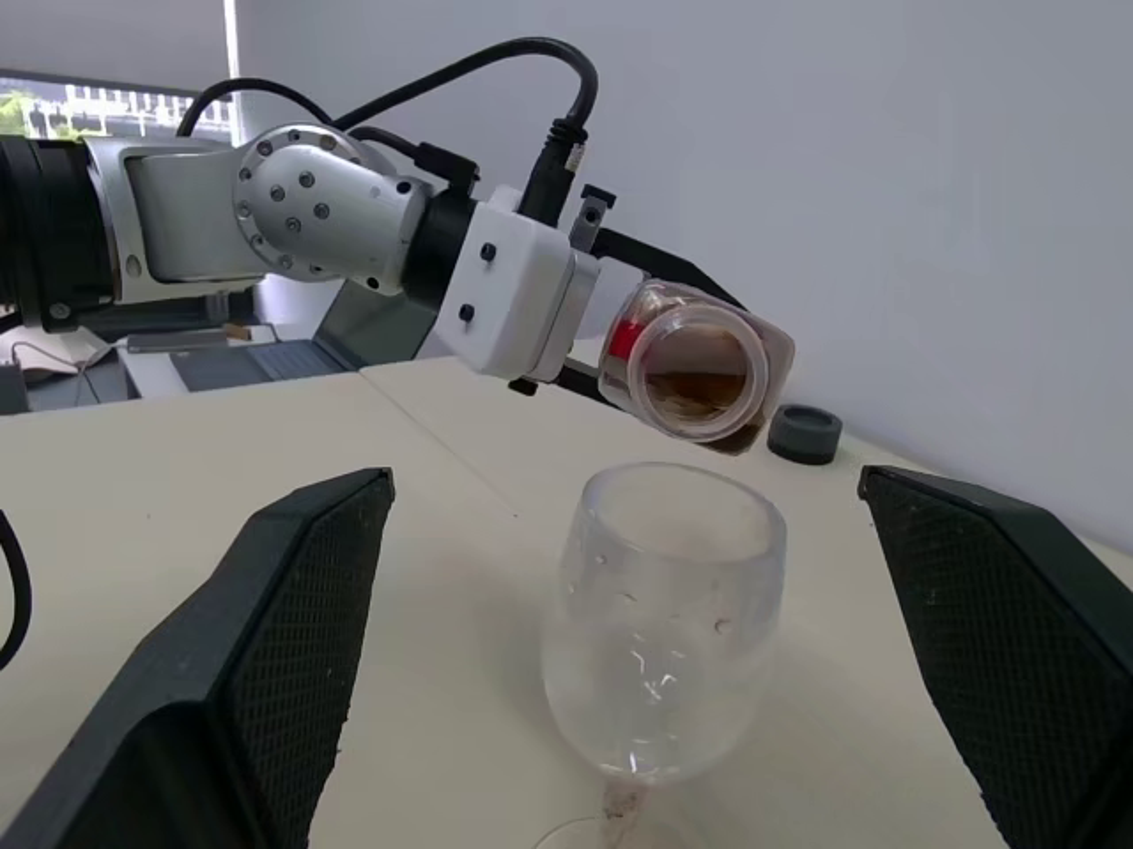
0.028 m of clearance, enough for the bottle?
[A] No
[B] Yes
[A] No
